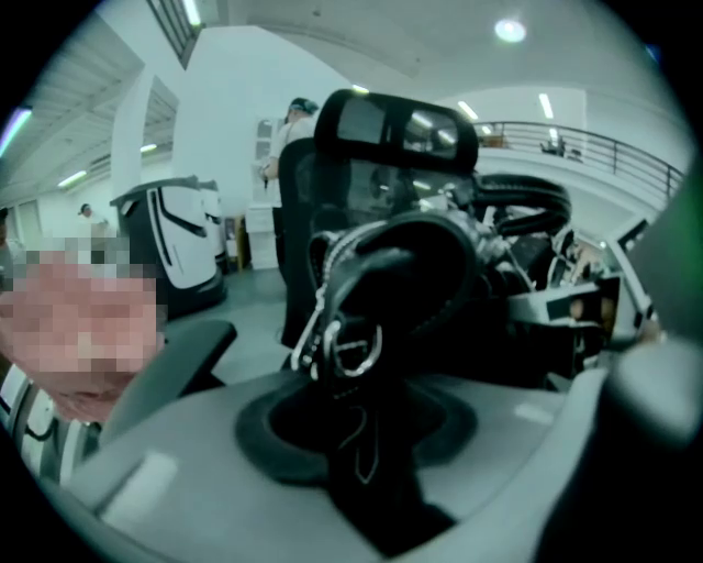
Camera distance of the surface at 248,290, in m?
1.440 meters
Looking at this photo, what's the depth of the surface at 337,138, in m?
0.277 meters
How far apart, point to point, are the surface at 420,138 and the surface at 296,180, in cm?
29.3 centimeters
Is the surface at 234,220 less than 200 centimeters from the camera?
yep
